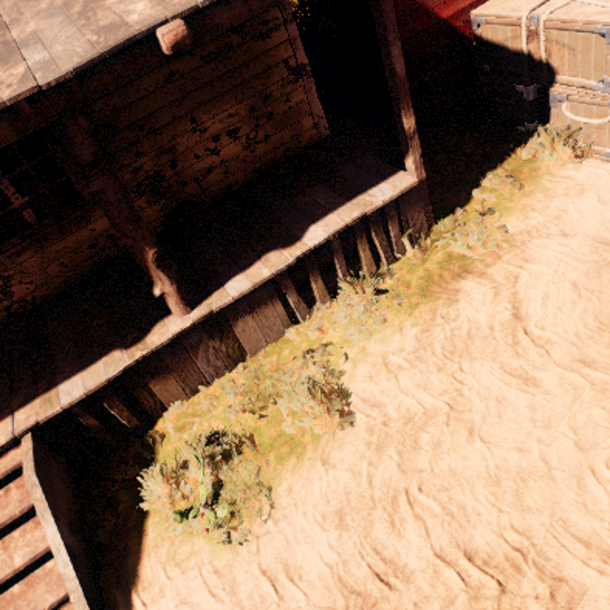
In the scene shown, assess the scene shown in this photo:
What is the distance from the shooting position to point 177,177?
6.23m

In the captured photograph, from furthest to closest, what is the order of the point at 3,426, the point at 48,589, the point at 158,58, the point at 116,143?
the point at 116,143 > the point at 3,426 > the point at 48,589 > the point at 158,58

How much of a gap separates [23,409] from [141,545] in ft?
5.77

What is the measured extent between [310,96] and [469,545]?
536cm

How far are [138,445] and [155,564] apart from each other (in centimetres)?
126

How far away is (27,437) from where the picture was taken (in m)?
4.82

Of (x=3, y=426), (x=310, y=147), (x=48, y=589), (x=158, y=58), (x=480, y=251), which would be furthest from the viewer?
(x=310, y=147)

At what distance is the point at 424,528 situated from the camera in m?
4.25

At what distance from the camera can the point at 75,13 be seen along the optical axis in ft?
11.7

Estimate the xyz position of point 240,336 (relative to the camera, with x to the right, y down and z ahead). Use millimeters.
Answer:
(-754, 325, 5684)

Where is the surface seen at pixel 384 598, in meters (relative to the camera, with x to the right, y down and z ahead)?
(0.55, 2.09, 4.02)

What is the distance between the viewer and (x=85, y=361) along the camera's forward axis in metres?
5.21

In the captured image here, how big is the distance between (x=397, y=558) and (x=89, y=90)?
425cm

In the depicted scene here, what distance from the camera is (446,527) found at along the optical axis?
13.9 ft

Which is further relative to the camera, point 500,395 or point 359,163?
point 359,163

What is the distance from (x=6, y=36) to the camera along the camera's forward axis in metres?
3.55

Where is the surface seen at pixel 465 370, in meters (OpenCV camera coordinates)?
(1.51, 0.58, 5.05)

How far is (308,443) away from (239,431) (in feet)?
2.54

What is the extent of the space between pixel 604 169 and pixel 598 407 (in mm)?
3416

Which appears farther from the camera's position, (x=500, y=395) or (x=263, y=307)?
(x=263, y=307)

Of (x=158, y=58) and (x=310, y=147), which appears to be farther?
(x=310, y=147)

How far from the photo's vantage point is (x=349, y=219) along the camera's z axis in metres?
5.52

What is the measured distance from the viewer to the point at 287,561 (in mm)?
4393
